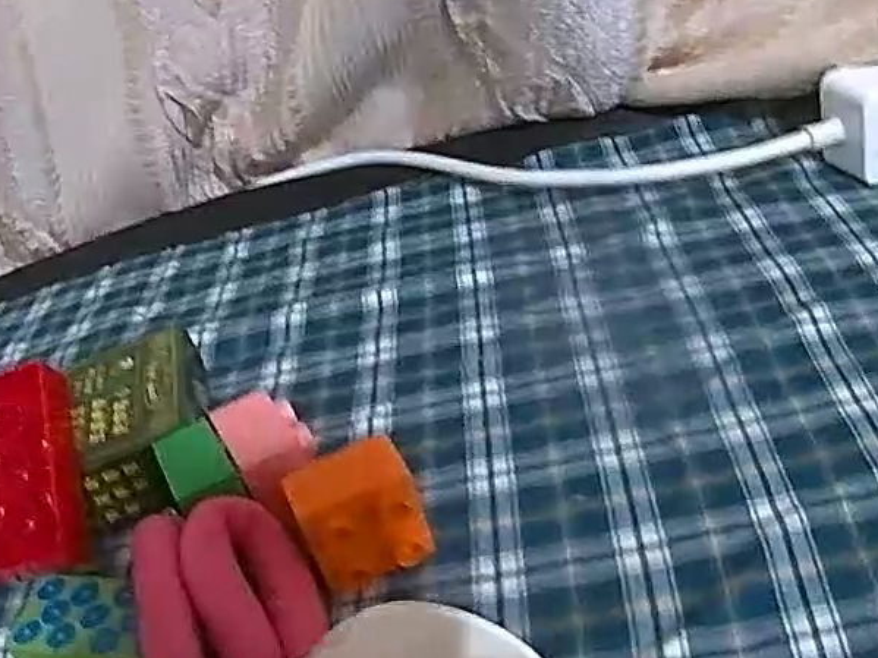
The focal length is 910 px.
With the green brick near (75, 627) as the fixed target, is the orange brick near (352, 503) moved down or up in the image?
down
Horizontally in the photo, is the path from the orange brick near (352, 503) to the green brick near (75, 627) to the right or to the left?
left
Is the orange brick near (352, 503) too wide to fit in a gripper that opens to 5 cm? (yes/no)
no
